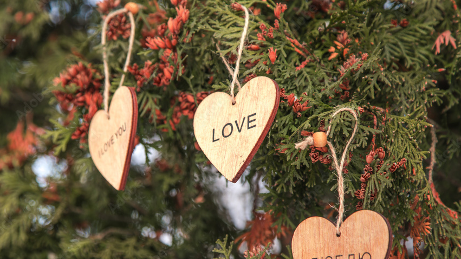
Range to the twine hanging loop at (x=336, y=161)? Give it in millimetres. Approximately 389 mm.
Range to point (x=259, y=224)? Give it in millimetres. Approximately 500 mm.
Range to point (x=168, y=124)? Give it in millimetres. Approximately 485 mm.
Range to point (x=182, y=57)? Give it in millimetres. Approximately 480 mm.
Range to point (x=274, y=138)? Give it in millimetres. Approximately 427 mm.
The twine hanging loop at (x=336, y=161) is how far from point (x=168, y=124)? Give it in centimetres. Approximately 15.0 cm.
